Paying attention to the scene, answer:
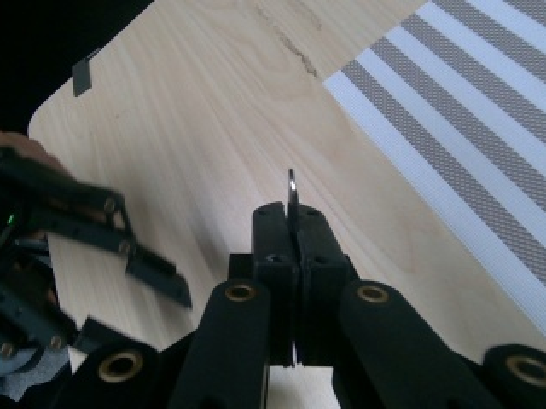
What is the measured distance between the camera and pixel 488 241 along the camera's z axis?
0.188 meters

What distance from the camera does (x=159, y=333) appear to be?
0.243 meters

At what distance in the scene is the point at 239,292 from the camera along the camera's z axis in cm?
7.3

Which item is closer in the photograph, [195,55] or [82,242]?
[82,242]

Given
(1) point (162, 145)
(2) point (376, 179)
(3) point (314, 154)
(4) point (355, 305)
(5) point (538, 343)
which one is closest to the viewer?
(4) point (355, 305)

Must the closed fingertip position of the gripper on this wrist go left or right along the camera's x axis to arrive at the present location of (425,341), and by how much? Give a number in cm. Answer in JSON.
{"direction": "right", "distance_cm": 2.3}

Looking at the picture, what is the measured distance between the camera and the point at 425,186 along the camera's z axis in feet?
0.678

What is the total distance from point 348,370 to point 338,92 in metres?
0.212

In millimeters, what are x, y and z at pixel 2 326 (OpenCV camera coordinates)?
(-132, 60, 171)

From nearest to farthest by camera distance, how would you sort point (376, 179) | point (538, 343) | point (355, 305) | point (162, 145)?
1. point (355, 305)
2. point (538, 343)
3. point (376, 179)
4. point (162, 145)

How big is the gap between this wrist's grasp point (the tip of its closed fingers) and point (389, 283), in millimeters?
111

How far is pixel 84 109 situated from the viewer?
1.166 feet

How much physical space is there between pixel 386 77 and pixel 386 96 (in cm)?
1.4

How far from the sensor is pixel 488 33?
22.0 centimetres

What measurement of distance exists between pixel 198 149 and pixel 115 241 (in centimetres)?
12.0

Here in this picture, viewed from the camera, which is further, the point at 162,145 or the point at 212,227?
the point at 162,145

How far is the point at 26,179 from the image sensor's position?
0.162 meters

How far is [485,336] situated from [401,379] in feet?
0.495

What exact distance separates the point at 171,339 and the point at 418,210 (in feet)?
0.561

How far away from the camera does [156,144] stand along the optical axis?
0.983 feet

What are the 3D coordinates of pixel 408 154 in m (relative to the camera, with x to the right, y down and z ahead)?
(0.076, -0.029, 0.216)

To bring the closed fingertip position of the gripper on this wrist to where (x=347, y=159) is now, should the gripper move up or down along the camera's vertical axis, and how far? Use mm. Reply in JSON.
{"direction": "up", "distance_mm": 34}

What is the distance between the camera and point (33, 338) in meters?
0.179

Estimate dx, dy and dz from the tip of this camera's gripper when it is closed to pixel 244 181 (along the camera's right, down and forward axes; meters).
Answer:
(-0.020, -0.022, 0.141)

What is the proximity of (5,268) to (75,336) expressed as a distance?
4.9 cm

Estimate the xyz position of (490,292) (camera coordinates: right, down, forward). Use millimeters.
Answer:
(102, 41, 181)
